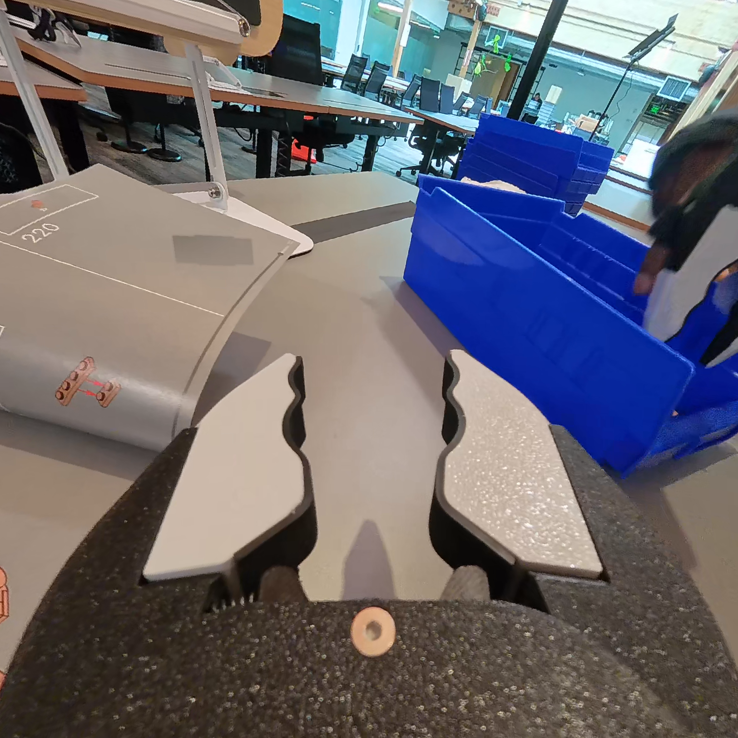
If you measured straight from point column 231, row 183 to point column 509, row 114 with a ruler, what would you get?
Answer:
1.346 metres
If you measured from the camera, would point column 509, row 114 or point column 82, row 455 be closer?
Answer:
Point column 82, row 455
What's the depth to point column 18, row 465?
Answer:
0.158 metres
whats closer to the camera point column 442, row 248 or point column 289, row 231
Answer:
Point column 442, row 248
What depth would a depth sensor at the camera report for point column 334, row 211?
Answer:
0.532 metres
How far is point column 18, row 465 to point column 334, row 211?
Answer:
0.469 metres
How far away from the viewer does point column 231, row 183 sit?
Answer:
0.508 metres
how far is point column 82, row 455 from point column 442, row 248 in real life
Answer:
0.297 metres
